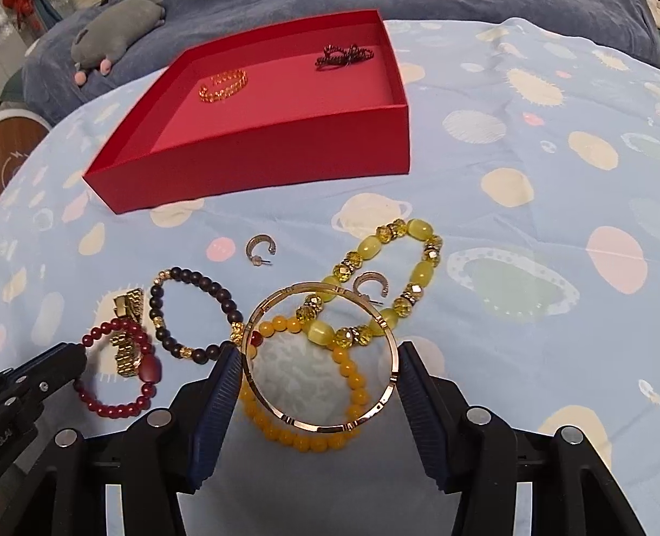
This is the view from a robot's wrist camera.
Q1. Tell me which of the spot at pixel (69,326) and the spot at pixel (98,430) sits nearer to the lens.
A1. The spot at pixel (98,430).

Q2. Tell me which of the spot at pixel (525,167) and the spot at pixel (295,437) sits nearer to the lens.
A2. The spot at pixel (295,437).

Q3. Tell me which of the spot at pixel (606,243) and the spot at pixel (466,469) sits nearer to the lens.
A3. The spot at pixel (466,469).

Q4. Distance, the spot at pixel (466,469) to the spot at pixel (606,243)?
A4. 168 mm.

Q5. Along the viewing direction, how far away is the spot at pixel (118,359)?
A5. 165 mm.

Q6. How far is the spot at pixel (295,437) away from the spot at pixel (98,430)?
A6. 122 mm.

Q7. Between the spot at pixel (525,167) and the spot at pixel (118,359), what's the distance?
A7. 284 mm.

